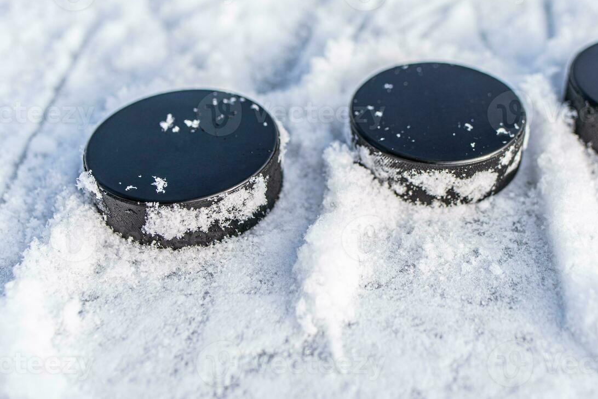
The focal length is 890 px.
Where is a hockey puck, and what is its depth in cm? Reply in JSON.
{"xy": [185, 166], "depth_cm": 34.0}
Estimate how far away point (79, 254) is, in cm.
33.4
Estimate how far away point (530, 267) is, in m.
0.340
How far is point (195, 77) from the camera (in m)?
0.444
